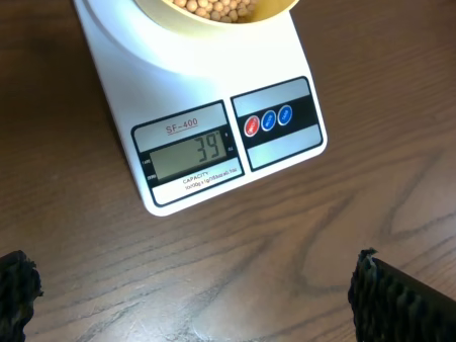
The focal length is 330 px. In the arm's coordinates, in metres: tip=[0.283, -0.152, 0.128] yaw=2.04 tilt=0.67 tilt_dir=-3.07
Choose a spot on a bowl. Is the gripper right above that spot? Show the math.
Bowl: pixel (164, 13)
Spot straight below the gripper: (137, 237)
Offset right in the image: about 0.000 m
Offset up in the image: about 0.120 m
Image right, in the arm's axes = (cos(yaw), sin(yaw)) = (cos(2.04), sin(2.04)) = (-0.452, 0.892)
Image up, in the arm's axes = (-sin(yaw), cos(yaw)) = (-0.892, -0.452)
Move = offset right * image right + offset up * image up = 0.000 * (-0.452, 0.892) + 0.120 * (-0.892, -0.452) = (-0.107, -0.054) m
Goal = tip + move = (0.283, -0.152) + (-0.107, -0.054) = (0.176, -0.206) m
Length of the move = sqrt((-0.107)^2 + (-0.054)^2) = 0.120 m
Lined up (within 0.02 m)? 0.120 >= 0.02, so no
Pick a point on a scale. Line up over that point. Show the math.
Scale: pixel (212, 98)
Spot straight below the gripper: (137, 237)
Offset right in the image: about 0.045 m
Offset up in the image: about 0.095 m
Image right, in the arm's axes = (cos(yaw), sin(yaw)) = (cos(2.04), sin(2.04)) = (-0.452, 0.892)
Image up, in the arm's axes = (-sin(yaw), cos(yaw)) = (-0.892, -0.452)
Move = offset right * image right + offset up * image up = 0.045 * (-0.452, 0.892) + 0.095 * (-0.892, -0.452) = (-0.105, -0.003) m
Goal = tip + move = (0.283, -0.152) + (-0.105, -0.003) = (0.178, -0.155) m
Length of the move = sqrt((-0.105)^2 + (-0.003)^2) = 0.105 m
Lined up before the move (within 0.02 m)? 0.105 >= 0.02, so no
